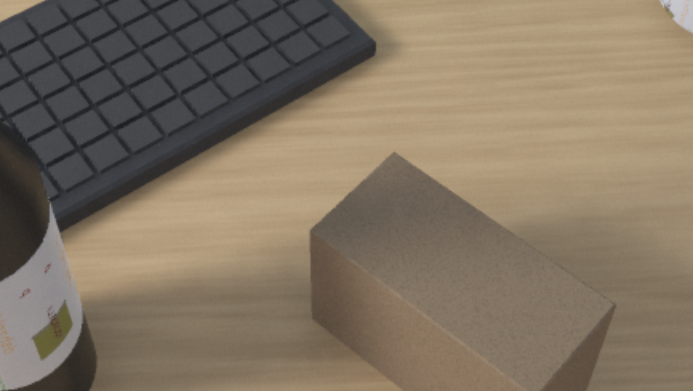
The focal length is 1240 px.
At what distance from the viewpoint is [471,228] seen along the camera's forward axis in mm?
501

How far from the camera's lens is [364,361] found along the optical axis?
54.8cm

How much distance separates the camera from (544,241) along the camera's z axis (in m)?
0.58

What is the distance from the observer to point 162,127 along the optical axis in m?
0.60

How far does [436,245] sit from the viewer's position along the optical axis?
496mm

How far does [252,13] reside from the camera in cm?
64.4

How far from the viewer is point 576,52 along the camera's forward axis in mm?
653

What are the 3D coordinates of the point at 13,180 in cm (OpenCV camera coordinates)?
(-11.3, -0.5, 41.8)

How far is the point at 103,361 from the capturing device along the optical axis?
54.7cm

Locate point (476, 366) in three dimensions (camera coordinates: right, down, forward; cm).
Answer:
(4.9, 6.4, 47.5)

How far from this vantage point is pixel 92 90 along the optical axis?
2.012 feet
